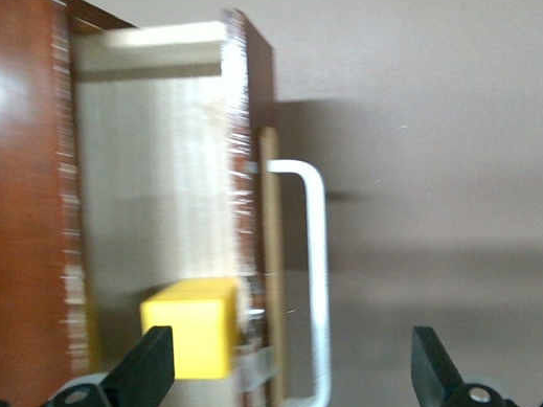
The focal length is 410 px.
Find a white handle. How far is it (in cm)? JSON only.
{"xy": [314, 403], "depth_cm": 25.7}
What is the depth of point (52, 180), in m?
0.208
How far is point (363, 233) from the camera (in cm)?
39.5
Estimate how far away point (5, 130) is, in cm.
21.1
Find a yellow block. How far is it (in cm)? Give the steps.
Position in the image: (198, 308)
Opposite edges: (189, 279), (189, 378)
Size in the image = 378 - 279 = 99 px
Physical size ≈ 6.0 cm
Distance = focal length * physical size / size in the image = 410 * 6.0 / 99 = 24.8 cm
